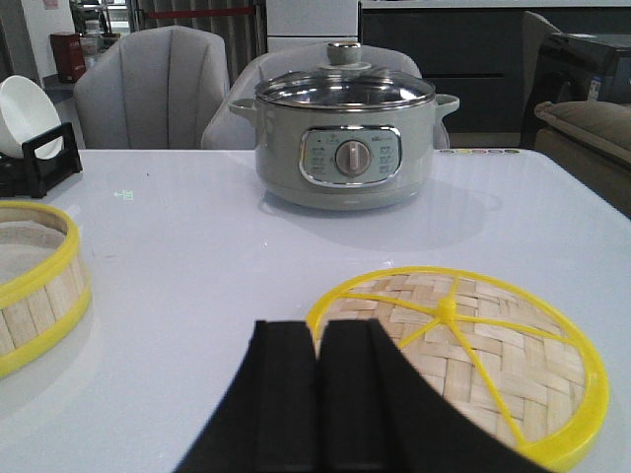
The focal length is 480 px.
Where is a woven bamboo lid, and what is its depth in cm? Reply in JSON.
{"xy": [514, 365], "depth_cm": 32.7}
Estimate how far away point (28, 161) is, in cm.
65.8
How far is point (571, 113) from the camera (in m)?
1.504
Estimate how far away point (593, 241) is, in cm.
55.6
